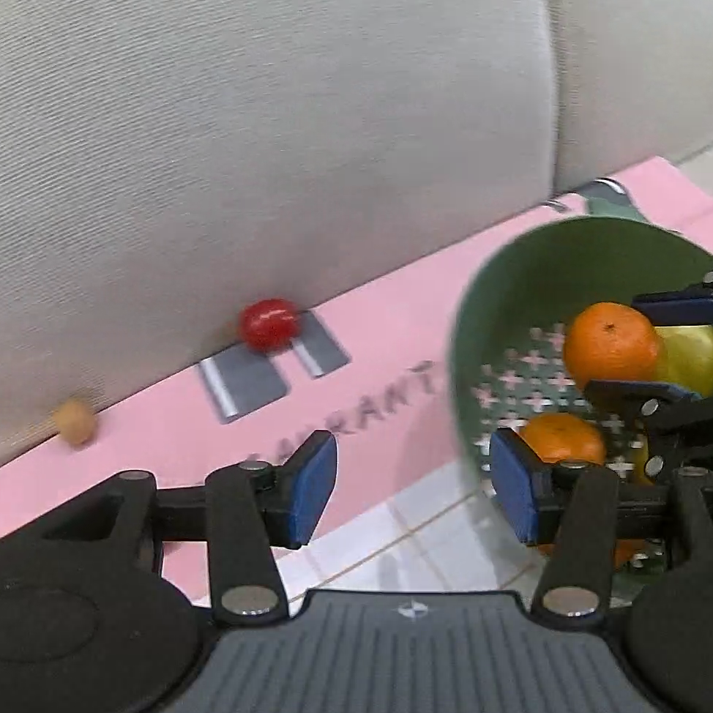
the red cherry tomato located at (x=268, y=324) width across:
3.7 centimeters
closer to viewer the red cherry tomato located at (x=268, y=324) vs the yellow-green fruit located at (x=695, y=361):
the yellow-green fruit
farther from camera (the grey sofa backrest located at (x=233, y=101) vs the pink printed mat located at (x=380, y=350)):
the pink printed mat
